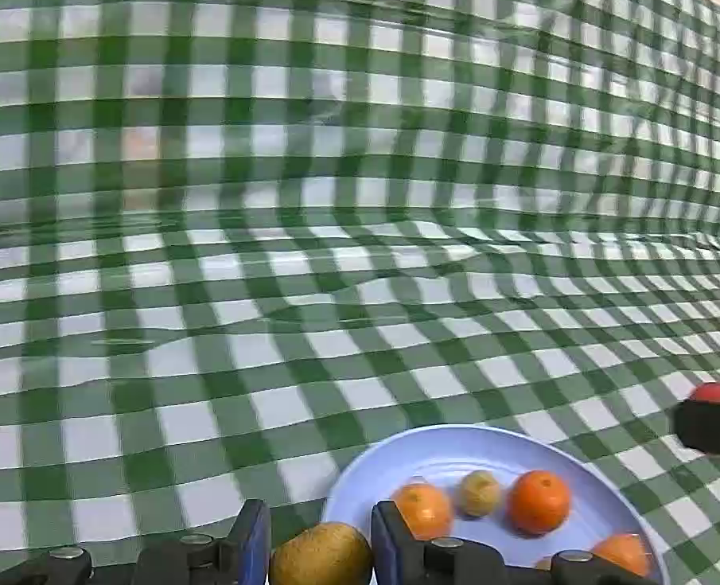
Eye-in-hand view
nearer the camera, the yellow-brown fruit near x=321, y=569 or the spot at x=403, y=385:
The yellow-brown fruit near x=321, y=569
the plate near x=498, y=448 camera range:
0.363 m
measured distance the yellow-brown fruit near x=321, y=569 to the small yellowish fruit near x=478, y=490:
0.226 m
